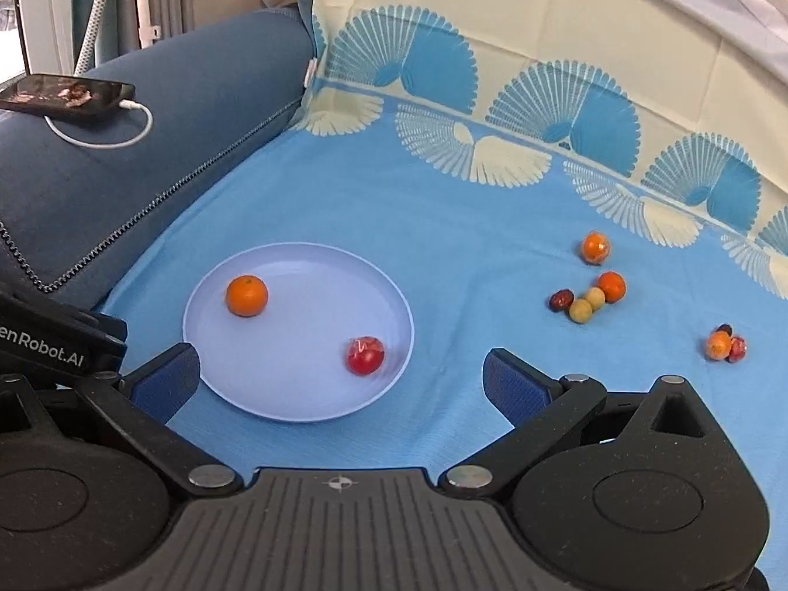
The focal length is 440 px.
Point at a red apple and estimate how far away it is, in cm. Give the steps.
Location: (365, 355)
Endpoints: (361, 376), (369, 336)
Apparent size = √((369 − 361)² + (376 − 336)²) = 41 px
Real size ≈ 3.4 cm
Depth = focal length × real size ÷ apparent size = 440 × 3.4 ÷ 41 = 36.5 cm
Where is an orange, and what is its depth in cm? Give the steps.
Location: (246, 295)
Endpoints: (246, 275), (246, 317)
Apparent size = 317 − 275 = 42 px
Real size ≈ 3.8 cm
Depth = focal length × real size ÷ apparent size = 440 × 3.8 ÷ 42 = 39.8 cm
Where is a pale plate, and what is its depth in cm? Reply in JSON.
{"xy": [252, 399], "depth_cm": 32.5}
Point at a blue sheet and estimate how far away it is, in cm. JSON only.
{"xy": [463, 230], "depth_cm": 52.3}
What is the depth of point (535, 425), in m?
0.07
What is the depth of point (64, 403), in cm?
7.6
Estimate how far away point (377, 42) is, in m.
0.68
